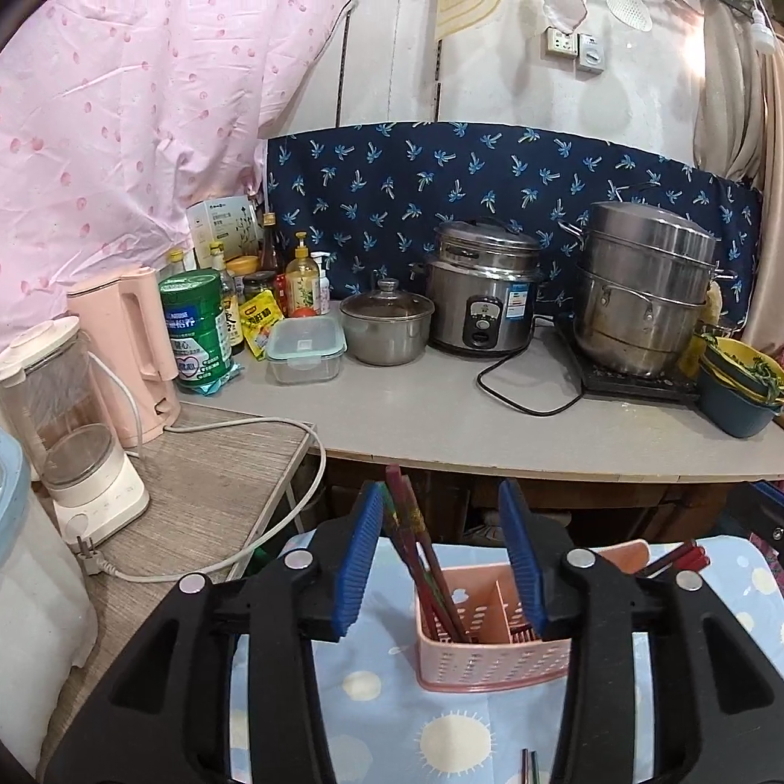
The width of the small pot at (385,325) is 17.5 centimeters.
Between the pink utensil basket and the green tin, the nearer to the camera turns out to be the pink utensil basket.
The distance from the green tin at (195,314) to the pink utensil basket at (493,665) is 62.1 centimeters.
